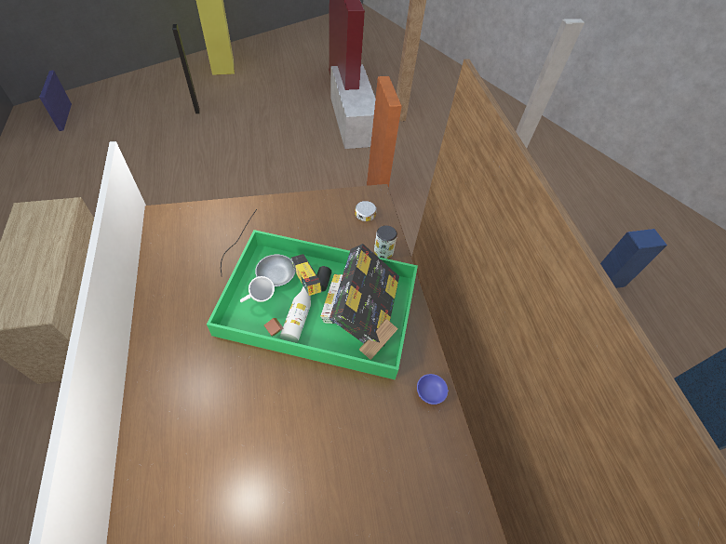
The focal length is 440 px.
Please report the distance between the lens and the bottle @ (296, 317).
138 cm.
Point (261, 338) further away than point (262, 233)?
nope
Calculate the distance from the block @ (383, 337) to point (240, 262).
It's about 55 cm.
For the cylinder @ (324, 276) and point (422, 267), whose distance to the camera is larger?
Point (422, 267) is further.
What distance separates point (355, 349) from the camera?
Depth: 140 cm.
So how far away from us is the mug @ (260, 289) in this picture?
146 cm from the camera.
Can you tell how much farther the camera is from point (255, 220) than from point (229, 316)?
Roughly 26 cm farther from the camera.
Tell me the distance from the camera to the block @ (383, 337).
Approximately 135 cm.
